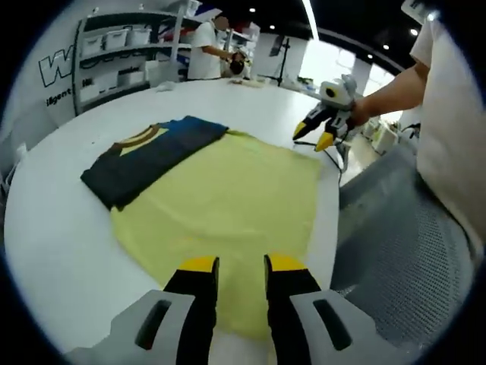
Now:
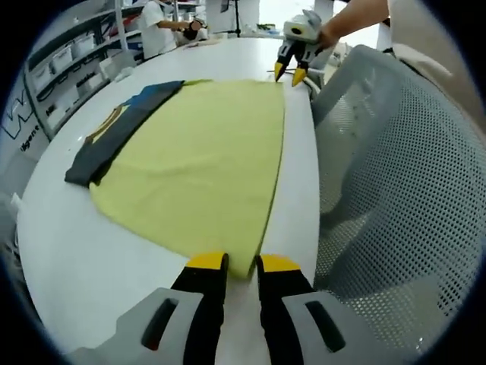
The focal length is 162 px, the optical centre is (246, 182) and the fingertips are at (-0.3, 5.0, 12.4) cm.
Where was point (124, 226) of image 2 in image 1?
[140, 265]
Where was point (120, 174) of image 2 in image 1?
[147, 212]
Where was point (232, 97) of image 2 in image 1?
[272, 167]
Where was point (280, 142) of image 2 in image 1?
[307, 236]
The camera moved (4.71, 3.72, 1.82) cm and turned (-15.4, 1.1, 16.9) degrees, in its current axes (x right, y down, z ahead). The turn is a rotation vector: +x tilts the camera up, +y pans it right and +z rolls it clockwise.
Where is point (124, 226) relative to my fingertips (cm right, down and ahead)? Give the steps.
Same point in image 1: (140, 265)
Lens distortion: too large to triangulate
Depth ~ 13.6 cm
Right of the camera ~ -13.5 cm
Down from the camera ~ 4.8 cm
Offset = (right, down, depth) - fingertips = (-13.5, 4.8, 13.6) - (-0.3, 5.0, 12.4) = (-13.2, -0.2, 1.2) cm
Between the fingers? no
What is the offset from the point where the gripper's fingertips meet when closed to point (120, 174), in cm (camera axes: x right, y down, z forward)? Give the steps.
Same point in image 1: (147, 212)
Lens distortion: too large to triangulate
Depth ~ 17.2 cm
Right of the camera ~ -17.2 cm
Down from the camera ~ -1.1 cm
Offset = (right, down, depth) - fingertips = (-17.2, -1.1, 17.2) - (-0.3, 5.0, 12.4) = (-16.9, -6.1, 4.8) cm
Between the fingers? no
